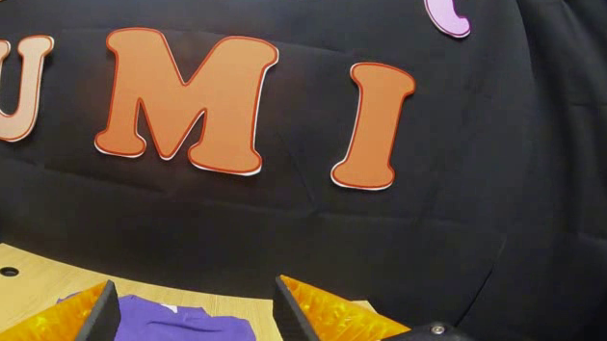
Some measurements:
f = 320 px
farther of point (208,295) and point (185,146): point (208,295)
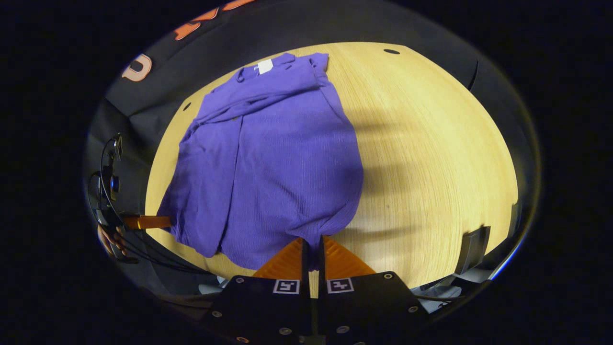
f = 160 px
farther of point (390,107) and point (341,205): point (390,107)
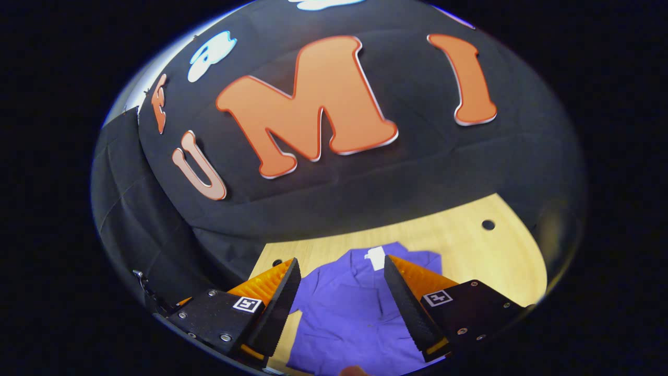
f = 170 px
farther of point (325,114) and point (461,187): point (461,187)
